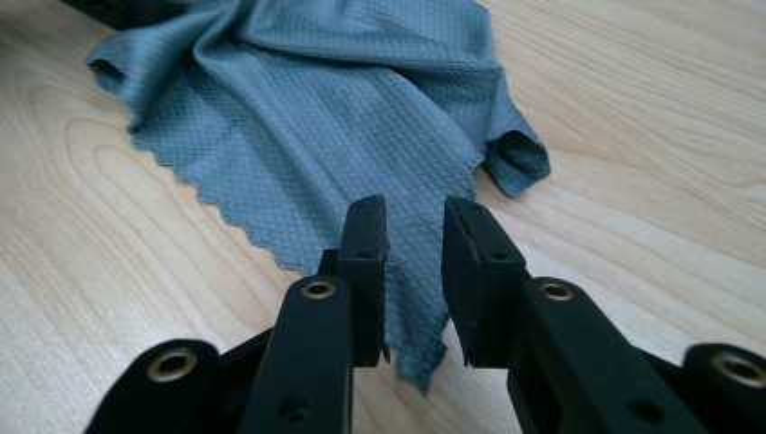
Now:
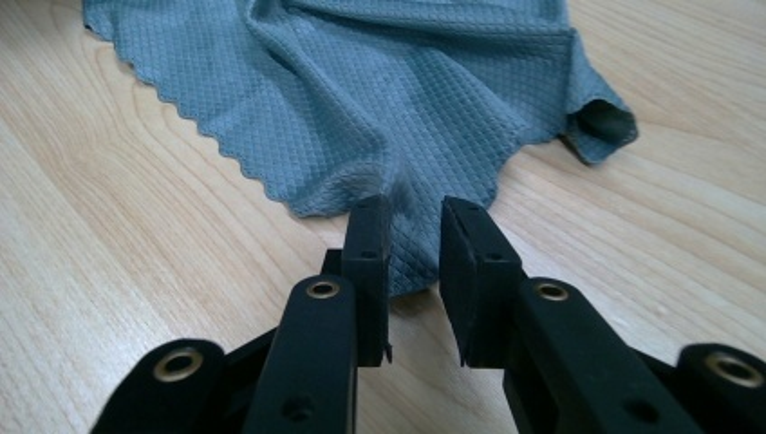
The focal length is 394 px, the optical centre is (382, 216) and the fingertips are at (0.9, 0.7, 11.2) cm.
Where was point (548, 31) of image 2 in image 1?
[477, 68]
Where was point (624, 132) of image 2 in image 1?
[538, 166]
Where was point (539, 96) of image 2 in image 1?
[464, 125]
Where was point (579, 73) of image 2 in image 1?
[500, 106]
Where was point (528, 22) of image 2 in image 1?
[459, 59]
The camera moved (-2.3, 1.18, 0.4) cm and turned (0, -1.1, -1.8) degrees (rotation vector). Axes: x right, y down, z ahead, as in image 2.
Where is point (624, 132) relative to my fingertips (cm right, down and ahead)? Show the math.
In image 1: (538, 166)
Lens distortion: small
Corrected for the turn = (538, 166) rotated by (0, 1.1, 1.8) degrees = (548, 171)
Shift in x = 548 - 624 = -76 px
Pixels from centre = 548 - 382 = 166 px
Depth = (focal length · move right - pixels from centre · move ahead) / shift = (394 · (-2.3) - 166 · 0.4) / (-76) = (-906.2 - 66.4) / (-76) = -972.6 / (-76) = 12.8 cm
Right of the camera = (x - centre x) · depth / focal length = (624 - 382) · 12.8 / 394 = 7.9 cm
Down from the camera = (y - centre y) · depth / focal length = (132 - 216) · 12.8 / 394 = -2.7 cm
From the fingertips = (right, down, depth) - fingertips = (7.9, -2.7, 12.8) - (0.9, 0.7, 11.2) = (7.0, -3.4, 1.6) cm
If I closed now, would that point be between the fingertips? no
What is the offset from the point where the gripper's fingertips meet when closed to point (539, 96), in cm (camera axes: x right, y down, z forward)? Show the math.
In image 1: (464, 125)
Lens distortion: small
Corrected for the turn = (464, 125) rotated by (0, 1.1, 1.8) degrees = (475, 127)
Shift in x = 475 - 539 = -64 px
Pixels from centre = 475 - 382 = 93 px
Depth = (focal length · move right - pixels from centre · move ahead) / shift = (394 · (-2.3) - 93 · 0.4) / (-64) = (-906.2 - 37.2) / (-64) = -943.4 / (-64) = 14.7 cm
Right of the camera = (x - centre x) · depth / focal length = (539 - 382) · 14.7 / 394 = 5.9 cm
Down from the camera = (y - centre y) · depth / focal length = (96 - 216) · 14.7 / 394 = -4.5 cm
From the fingertips = (right, down, depth) - fingertips = (5.9, -4.5, 14.7) - (0.9, 0.7, 11.2) = (5.0, -5.2, 3.5) cm
If I closed now, would that point be between the fingertips? no
